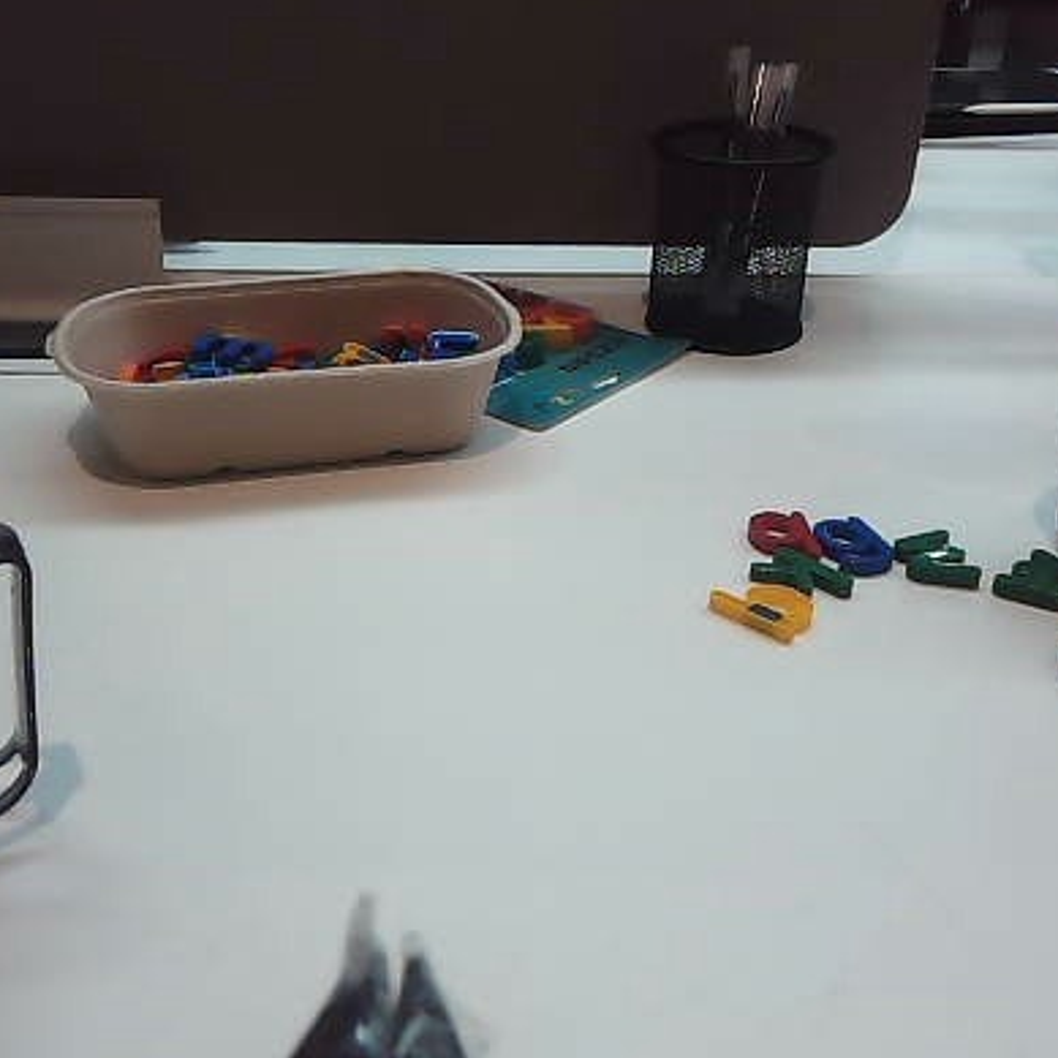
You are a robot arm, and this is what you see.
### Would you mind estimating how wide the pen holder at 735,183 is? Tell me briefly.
Roughly 7.4 cm.

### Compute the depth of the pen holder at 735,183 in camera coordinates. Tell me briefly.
It's roughly 59.1 cm from the lens.

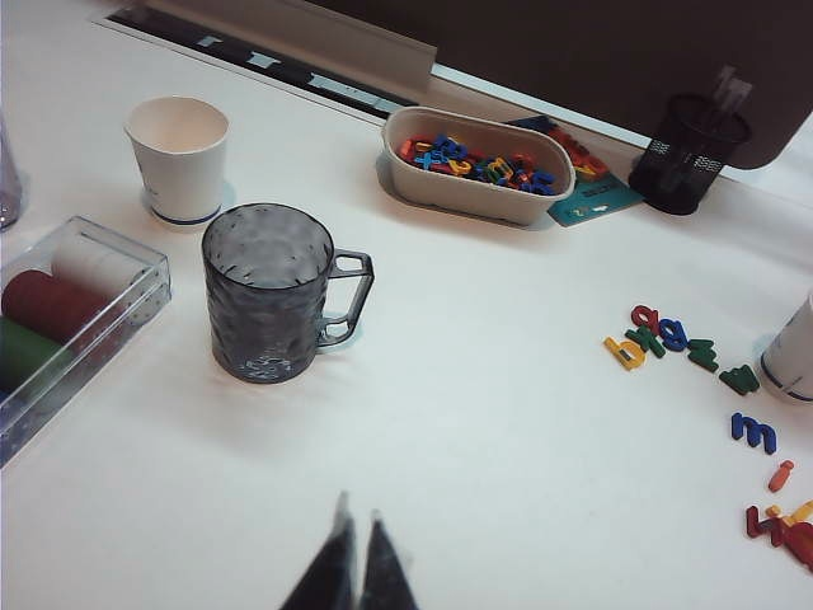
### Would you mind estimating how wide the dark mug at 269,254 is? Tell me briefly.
Roughly 10.2 cm.

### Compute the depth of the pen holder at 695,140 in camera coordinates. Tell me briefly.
It's roughly 58.9 cm from the lens.

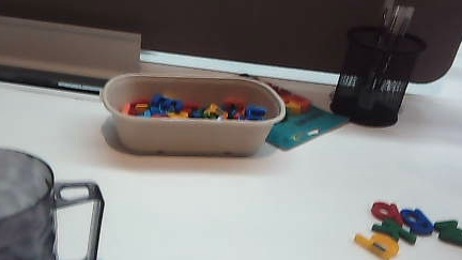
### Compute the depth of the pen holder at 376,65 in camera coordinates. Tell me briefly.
It's roughly 56.3 cm from the lens.

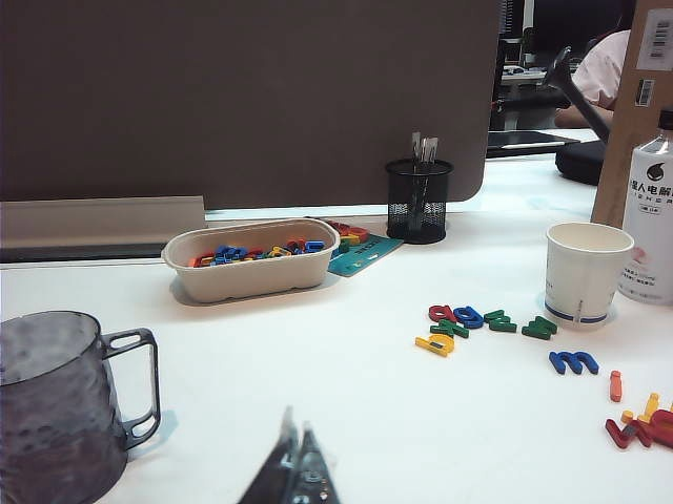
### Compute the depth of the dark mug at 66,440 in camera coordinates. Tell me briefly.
It's roughly 26.1 cm from the lens.

